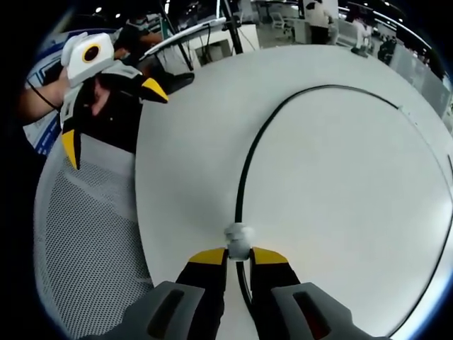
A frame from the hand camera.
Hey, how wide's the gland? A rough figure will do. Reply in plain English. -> 2 centimetres, roughly.
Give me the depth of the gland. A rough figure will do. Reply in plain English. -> Approximately 11 centimetres.
